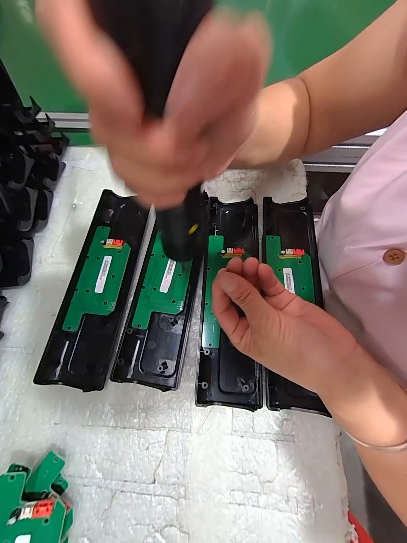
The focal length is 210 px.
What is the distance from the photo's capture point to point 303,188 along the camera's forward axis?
1.046ft

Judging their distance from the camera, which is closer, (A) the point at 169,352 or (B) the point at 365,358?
(B) the point at 365,358

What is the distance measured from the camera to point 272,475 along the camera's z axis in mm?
199

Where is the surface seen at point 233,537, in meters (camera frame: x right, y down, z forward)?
(0.026, 0.232, 0.186)

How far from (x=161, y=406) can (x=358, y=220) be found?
249 mm

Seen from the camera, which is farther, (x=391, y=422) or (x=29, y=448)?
(x=29, y=448)

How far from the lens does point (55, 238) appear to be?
0.989ft

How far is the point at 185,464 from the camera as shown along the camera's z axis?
204 mm

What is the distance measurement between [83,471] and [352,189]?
0.356 m

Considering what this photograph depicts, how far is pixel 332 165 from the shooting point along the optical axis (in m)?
0.425

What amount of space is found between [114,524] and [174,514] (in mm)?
54

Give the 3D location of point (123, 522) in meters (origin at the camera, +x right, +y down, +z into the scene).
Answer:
(-0.072, 0.225, 0.192)

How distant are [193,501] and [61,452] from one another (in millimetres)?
137

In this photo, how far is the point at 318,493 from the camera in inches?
7.61

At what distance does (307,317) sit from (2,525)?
0.965 ft

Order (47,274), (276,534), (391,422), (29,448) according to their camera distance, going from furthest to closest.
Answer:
(47,274), (29,448), (276,534), (391,422)

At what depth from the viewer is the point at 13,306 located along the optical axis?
10.53 inches

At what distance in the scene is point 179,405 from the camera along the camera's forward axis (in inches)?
8.78

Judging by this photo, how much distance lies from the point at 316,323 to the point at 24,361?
31.0cm

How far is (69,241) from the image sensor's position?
29.5 centimetres

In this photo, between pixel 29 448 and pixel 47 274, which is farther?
pixel 47 274

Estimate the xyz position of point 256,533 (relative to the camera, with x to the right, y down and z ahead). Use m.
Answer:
(0.046, 0.228, 0.186)

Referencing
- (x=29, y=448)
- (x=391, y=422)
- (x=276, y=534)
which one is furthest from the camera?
(x=29, y=448)
